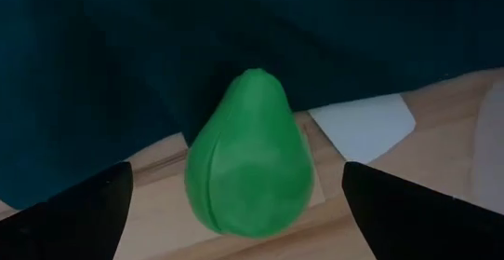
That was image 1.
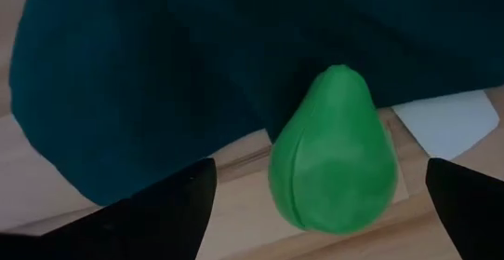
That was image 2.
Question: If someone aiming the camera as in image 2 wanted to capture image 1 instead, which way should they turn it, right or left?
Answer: right

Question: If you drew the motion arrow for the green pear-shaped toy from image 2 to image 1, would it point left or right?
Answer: left

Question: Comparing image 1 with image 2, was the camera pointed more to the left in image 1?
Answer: no

